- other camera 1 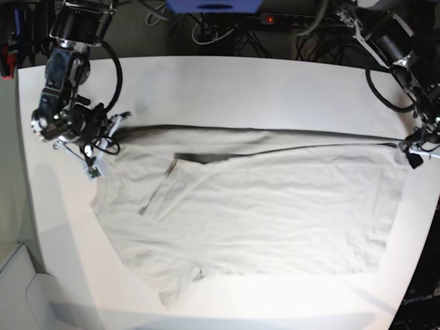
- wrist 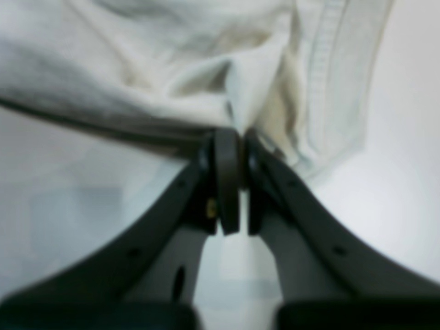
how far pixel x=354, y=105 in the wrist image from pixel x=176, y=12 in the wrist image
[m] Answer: 0.094 m
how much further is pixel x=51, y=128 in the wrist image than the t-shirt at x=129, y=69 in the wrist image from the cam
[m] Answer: 0.021 m
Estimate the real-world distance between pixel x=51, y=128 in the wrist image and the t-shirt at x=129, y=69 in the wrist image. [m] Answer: 0.056 m
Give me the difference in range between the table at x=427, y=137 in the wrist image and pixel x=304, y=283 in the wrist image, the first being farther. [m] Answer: 0.058 m
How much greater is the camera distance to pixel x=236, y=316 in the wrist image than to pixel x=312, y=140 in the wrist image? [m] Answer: 0.039 m
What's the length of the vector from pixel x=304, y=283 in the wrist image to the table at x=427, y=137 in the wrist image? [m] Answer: 0.114 m
